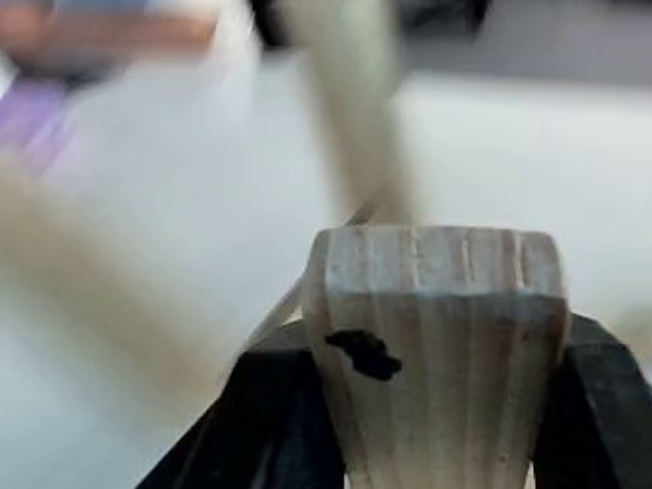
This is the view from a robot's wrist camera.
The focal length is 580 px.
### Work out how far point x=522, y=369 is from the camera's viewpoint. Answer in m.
approximately 0.068 m

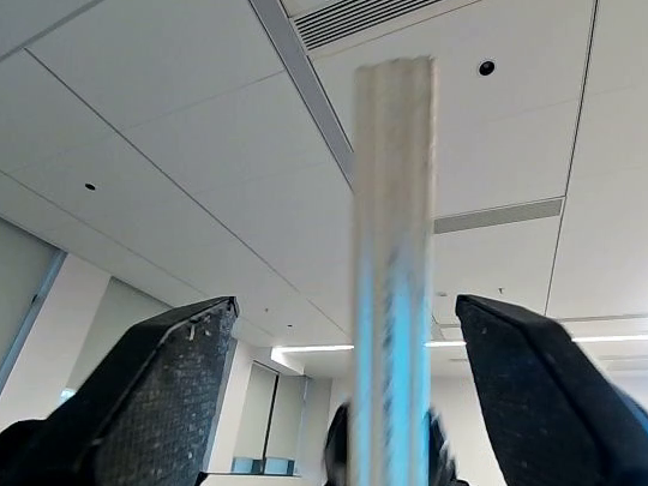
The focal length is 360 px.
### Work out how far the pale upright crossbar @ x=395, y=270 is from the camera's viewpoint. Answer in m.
approximately 0.095 m

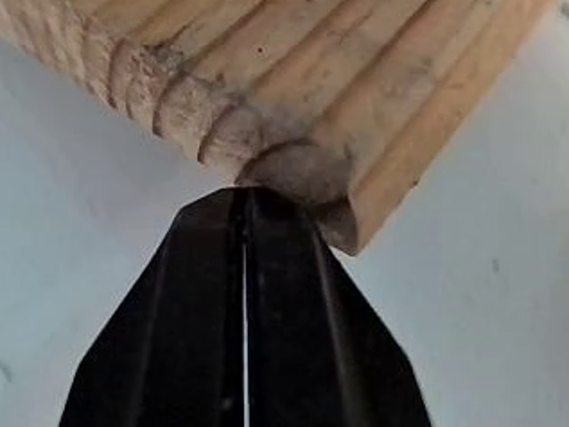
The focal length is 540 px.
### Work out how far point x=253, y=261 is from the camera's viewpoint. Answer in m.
approximately 0.074 m

